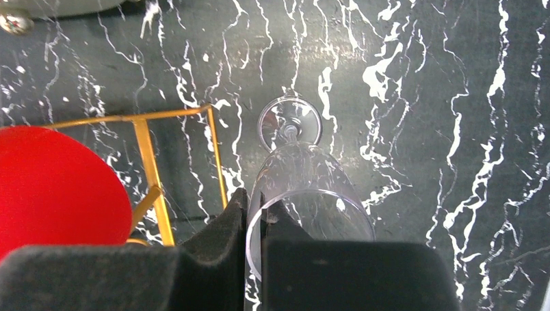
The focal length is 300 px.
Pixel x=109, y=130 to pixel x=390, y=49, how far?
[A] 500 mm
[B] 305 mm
B
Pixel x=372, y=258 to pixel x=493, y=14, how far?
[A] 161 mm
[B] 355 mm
B
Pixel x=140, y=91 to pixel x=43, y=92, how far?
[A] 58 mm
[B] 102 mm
B
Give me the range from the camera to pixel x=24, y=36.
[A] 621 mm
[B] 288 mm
B
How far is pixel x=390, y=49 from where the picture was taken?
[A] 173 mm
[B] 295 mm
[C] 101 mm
B
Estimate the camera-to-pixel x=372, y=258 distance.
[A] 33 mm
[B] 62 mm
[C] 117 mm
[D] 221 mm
A
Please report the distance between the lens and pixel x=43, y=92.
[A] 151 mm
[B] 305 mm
B
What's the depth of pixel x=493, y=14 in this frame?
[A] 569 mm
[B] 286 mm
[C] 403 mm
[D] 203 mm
B
